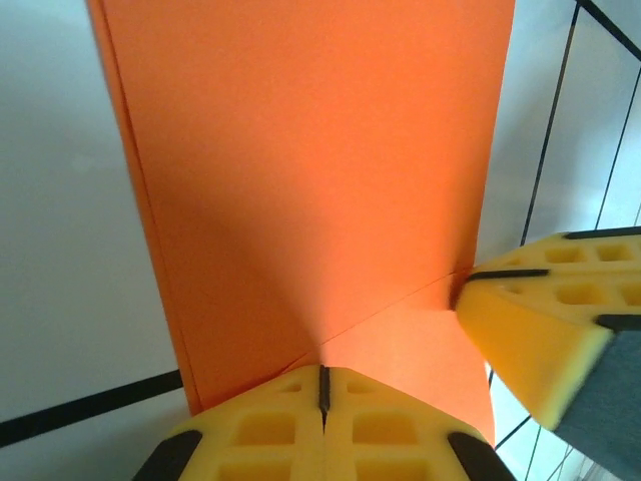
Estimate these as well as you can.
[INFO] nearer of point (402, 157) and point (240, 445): Point (240, 445).
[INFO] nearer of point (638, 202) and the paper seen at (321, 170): The paper seen at (321, 170).
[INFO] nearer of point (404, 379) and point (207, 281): Point (207, 281).
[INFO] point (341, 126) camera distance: 8.0 centimeters.
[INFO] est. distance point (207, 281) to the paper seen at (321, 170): 3.1 centimeters.
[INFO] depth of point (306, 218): 8.0 centimeters.
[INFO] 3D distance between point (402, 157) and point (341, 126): 2.1 centimeters.
